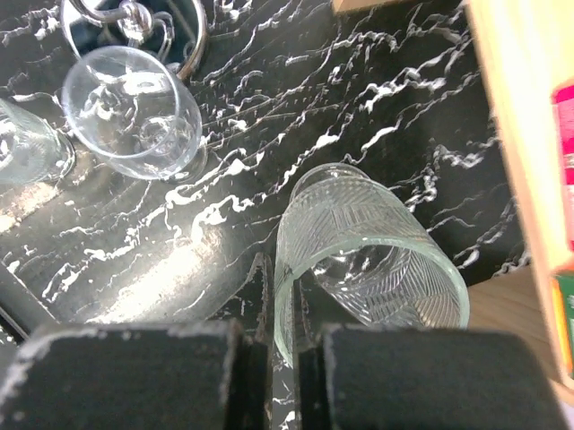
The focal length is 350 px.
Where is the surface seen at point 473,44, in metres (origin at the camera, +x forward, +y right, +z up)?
(0.444, 0.233, 0.223)

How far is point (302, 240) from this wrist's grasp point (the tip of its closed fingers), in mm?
23

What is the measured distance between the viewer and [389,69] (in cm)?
42.7

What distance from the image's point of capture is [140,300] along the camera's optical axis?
1.266ft

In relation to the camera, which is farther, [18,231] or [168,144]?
[18,231]

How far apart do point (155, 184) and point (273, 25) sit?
0.740 feet

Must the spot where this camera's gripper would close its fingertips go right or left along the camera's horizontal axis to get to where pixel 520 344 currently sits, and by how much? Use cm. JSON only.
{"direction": "right", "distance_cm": 2.4}

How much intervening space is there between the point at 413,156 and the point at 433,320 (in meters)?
0.336

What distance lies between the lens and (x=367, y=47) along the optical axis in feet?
1.382

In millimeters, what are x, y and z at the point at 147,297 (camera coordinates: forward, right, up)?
(387, -158, -88)

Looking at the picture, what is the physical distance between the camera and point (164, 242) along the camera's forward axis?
389 millimetres

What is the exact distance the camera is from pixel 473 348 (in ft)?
0.108

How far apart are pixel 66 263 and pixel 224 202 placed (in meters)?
0.180

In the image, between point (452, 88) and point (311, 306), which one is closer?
point (311, 306)

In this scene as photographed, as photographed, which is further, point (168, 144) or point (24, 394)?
point (168, 144)

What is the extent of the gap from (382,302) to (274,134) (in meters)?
0.292

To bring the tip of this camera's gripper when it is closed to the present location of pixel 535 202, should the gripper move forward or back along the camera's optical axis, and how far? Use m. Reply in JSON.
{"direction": "forward", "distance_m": 0.073}

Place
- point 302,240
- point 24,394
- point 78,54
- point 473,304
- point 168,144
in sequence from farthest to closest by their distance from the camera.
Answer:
point 473,304, point 78,54, point 168,144, point 302,240, point 24,394

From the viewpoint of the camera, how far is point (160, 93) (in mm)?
215

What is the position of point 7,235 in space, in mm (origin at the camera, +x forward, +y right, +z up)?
(362, -295, -17)

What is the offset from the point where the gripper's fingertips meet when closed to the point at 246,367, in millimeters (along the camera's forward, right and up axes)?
(-95, -5, -4)

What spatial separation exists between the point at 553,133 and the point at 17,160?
1.285ft

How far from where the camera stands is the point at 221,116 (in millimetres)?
395

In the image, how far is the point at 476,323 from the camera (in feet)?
1.171

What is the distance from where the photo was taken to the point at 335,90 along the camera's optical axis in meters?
0.416

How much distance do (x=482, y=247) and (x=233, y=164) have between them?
0.334 m

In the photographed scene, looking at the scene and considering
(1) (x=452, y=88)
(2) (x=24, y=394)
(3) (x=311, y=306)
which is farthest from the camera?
(1) (x=452, y=88)
